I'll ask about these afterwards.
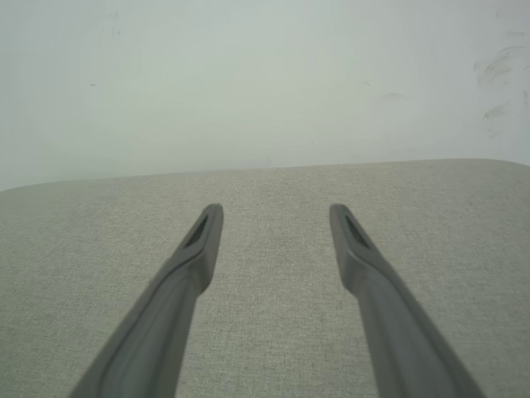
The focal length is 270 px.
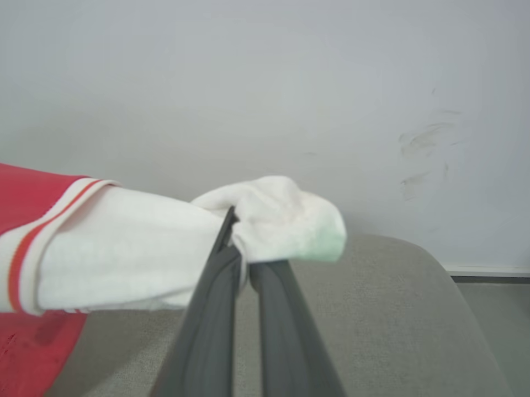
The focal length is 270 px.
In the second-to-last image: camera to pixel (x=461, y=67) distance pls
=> I'd estimate 48.3 centimeters.
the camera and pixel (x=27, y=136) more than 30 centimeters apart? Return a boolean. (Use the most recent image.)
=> true
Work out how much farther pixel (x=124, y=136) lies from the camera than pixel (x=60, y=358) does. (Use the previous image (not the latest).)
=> by 43.6 centimeters
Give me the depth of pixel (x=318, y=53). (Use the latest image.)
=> 39.1 centimeters or so.
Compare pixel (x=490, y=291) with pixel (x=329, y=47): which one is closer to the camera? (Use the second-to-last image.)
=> It's pixel (x=490, y=291).
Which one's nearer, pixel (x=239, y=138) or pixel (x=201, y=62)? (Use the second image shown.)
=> Pixel (x=201, y=62).
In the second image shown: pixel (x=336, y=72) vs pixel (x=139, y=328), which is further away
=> I'd go with pixel (x=336, y=72).
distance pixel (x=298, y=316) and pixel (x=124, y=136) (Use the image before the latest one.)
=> Roughly 63.3 centimeters.
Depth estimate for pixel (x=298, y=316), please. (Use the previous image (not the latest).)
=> Estimated at 23.4 centimeters.
